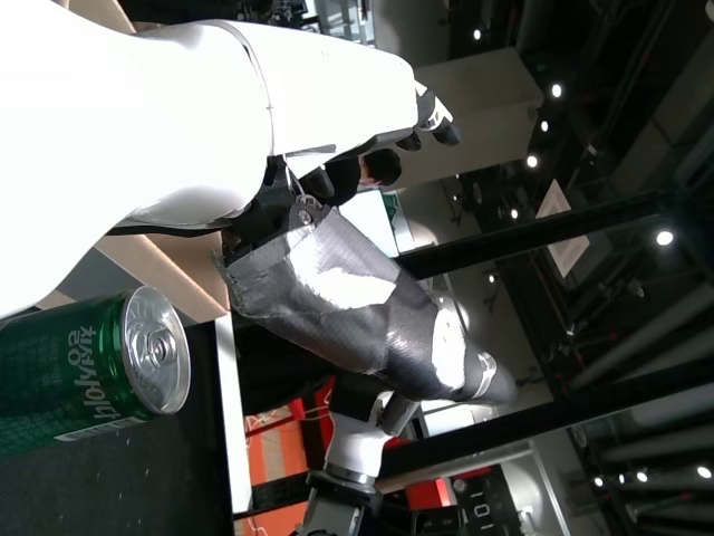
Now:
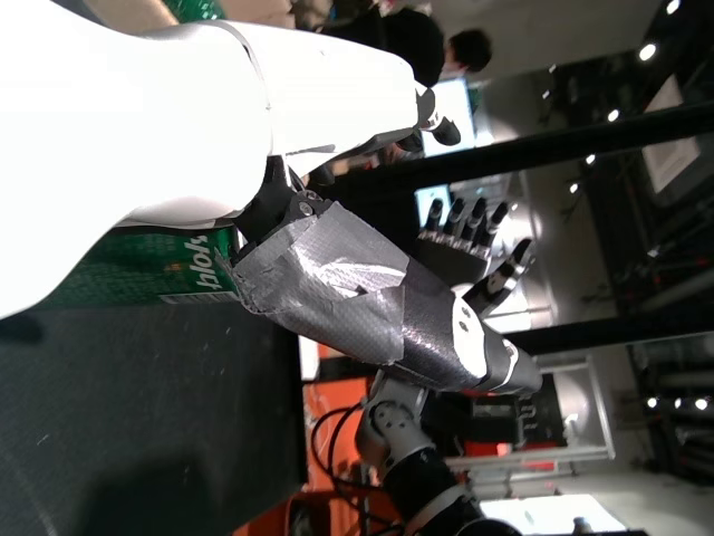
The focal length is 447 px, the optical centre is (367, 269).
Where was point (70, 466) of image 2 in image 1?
out of view
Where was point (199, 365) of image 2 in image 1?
[114, 518]
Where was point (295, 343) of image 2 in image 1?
[224, 469]
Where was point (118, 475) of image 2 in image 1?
out of view
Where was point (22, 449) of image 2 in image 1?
out of view
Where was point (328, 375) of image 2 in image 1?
[262, 505]
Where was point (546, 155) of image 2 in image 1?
[454, 261]
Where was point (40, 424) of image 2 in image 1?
out of view
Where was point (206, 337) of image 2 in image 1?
[124, 483]
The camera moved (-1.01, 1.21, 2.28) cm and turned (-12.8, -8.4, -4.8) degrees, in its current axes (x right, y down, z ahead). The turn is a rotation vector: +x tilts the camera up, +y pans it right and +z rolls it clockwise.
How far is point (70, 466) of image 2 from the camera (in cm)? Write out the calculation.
In image 1: out of view, so can't triangulate
Depth by eye ≈ 23.0 cm
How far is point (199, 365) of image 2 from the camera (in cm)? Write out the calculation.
In image 1: (114, 518)
Lens distortion: small
Corrected for the turn = (114, 518) rotated by (12.8, 8.4, 4.8) degrees = (198, 373)
Parallax in y = 373 - 365 = 8 px, too small to triangulate
Depth by eye ≈ 35.3 cm
